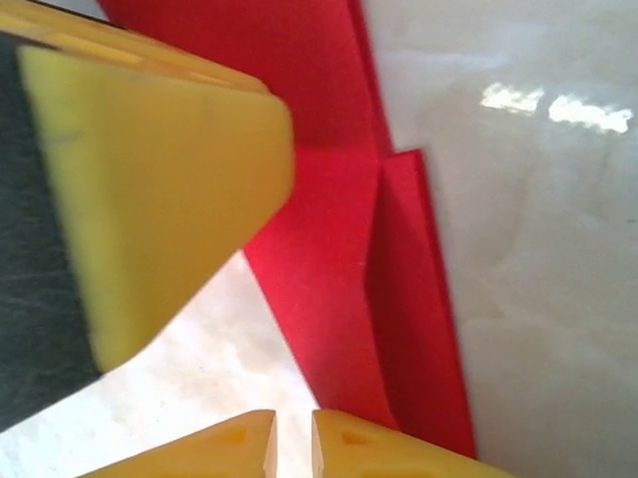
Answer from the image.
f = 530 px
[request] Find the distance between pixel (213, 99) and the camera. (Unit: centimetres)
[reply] The camera is 6.0cm from pixel (213, 99).
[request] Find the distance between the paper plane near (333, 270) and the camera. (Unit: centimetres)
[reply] The camera is 9.3cm from the paper plane near (333, 270).
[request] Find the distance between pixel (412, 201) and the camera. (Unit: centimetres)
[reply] The camera is 8.1cm from pixel (412, 201).
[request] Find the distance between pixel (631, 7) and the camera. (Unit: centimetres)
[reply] The camera is 6.1cm from pixel (631, 7).
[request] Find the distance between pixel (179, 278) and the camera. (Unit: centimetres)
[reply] The camera is 6.0cm from pixel (179, 278).
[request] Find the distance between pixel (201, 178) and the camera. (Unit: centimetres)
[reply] The camera is 6.1cm from pixel (201, 178).
